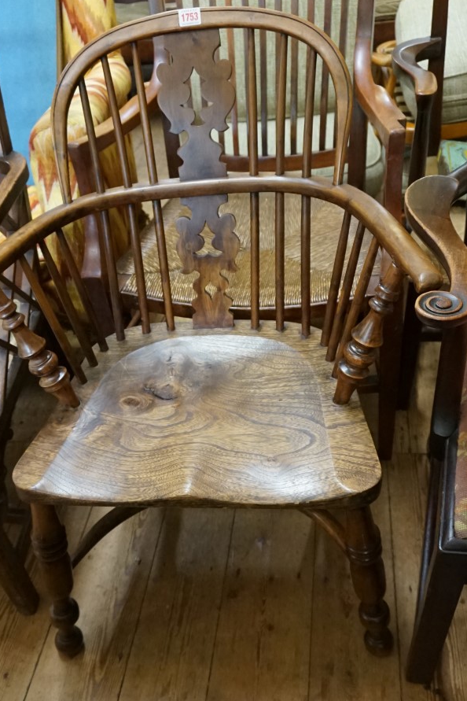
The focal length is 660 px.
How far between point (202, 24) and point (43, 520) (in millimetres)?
823

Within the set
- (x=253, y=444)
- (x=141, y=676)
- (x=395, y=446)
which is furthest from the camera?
(x=395, y=446)

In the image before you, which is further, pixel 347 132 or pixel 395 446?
pixel 395 446

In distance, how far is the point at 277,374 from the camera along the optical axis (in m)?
1.12

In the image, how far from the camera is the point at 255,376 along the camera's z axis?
3.69ft

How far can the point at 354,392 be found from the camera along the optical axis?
106cm

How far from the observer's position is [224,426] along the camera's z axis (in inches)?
40.7

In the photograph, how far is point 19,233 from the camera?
3.32 ft

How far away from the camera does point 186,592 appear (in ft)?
4.36

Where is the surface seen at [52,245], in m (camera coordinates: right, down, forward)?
(-0.43, -0.25, 1.56)

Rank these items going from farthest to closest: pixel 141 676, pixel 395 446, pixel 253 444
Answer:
1. pixel 395 446
2. pixel 141 676
3. pixel 253 444

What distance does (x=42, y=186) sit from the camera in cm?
152

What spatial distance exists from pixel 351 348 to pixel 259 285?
39 cm

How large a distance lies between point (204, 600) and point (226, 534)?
163 millimetres

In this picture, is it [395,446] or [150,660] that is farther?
[395,446]

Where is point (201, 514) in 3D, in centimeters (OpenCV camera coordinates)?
(-7, 37, 148)

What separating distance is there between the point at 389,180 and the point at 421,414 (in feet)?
2.26

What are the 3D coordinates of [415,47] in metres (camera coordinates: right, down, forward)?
(0.38, -0.63, 1.39)

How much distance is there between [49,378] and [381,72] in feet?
7.20

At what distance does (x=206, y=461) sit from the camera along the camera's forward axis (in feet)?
3.19

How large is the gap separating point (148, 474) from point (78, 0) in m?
1.37

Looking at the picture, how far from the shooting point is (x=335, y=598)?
1296 mm
